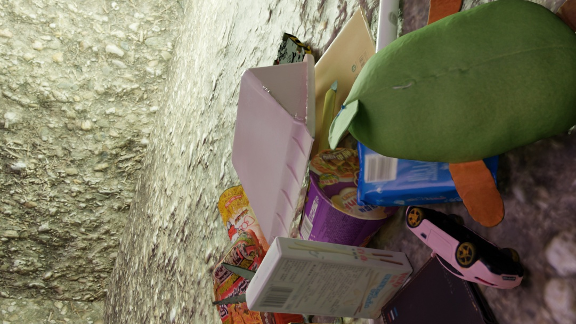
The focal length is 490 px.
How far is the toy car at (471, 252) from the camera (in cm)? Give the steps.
Opposite edges: (405, 219), (521, 282)
Physical size ≈ 11.5 cm
Size in pixels = √((521 - 405)² + (282 - 219)²) = 132 px
Distance from the camera = focal length · physical size / size in pixels = 490 · 11.5 / 132 = 42.7 cm
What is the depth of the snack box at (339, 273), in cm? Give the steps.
Opposite edges: (255, 271), (401, 287)
Physical size ≈ 15.2 cm
Size in pixels = √((401 - 255)² + (287 - 271)²) = 147 px
Distance from the camera = focal length · physical size / size in pixels = 490 · 15.2 / 147 = 50.7 cm
